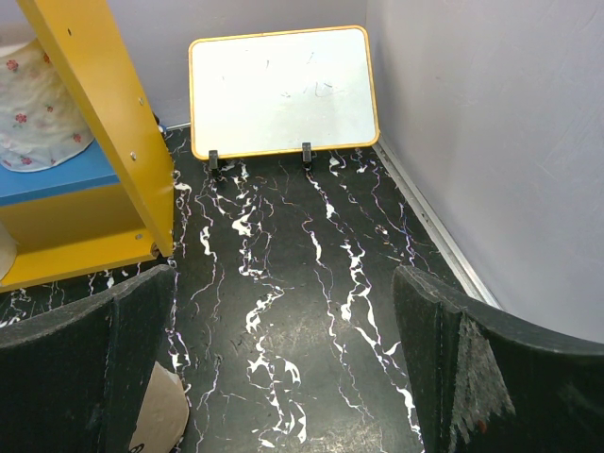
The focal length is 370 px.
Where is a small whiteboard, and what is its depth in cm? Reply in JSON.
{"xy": [271, 92], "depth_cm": 60.0}
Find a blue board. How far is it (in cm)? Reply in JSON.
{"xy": [89, 170], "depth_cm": 39.3}
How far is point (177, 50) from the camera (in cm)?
64.5
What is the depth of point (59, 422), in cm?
7.7
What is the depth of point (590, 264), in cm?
30.6
